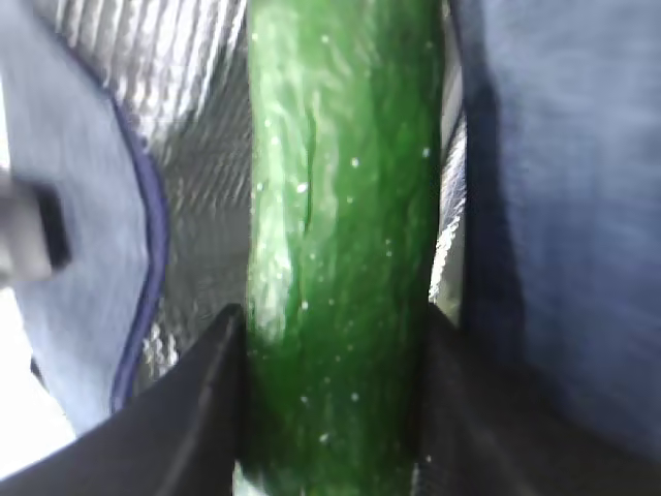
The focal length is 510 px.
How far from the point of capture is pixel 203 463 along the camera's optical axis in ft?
0.240

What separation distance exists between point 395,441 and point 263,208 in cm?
5.1

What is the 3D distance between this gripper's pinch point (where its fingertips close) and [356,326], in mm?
33

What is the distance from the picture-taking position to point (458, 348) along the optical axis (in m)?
0.093

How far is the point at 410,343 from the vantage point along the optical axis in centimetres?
9.6

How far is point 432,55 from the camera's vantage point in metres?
0.086

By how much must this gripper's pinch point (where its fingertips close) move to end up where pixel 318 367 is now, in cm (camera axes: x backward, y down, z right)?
(3.0, -0.1, -0.1)

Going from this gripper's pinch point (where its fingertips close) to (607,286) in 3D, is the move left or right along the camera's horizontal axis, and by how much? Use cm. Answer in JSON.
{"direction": "right", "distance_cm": 4.5}

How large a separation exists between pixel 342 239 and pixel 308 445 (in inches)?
1.57

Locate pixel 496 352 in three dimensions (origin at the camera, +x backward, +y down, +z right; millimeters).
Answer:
(-103, 25, 33)

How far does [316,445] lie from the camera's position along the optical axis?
0.094m

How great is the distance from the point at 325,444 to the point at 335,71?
6.6 cm

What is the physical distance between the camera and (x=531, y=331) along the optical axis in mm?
95

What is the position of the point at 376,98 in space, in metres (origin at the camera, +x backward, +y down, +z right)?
(-0.082, -0.021, 0.007)

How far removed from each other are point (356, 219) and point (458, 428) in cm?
3.6

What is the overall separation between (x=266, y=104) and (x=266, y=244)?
24 mm

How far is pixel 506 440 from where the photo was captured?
0.067 m

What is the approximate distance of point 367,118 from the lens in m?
0.082

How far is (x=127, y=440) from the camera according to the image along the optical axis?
0.067 m

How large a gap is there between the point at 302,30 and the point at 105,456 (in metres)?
0.066

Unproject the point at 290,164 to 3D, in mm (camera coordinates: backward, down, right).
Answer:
(-85, -11, -7)
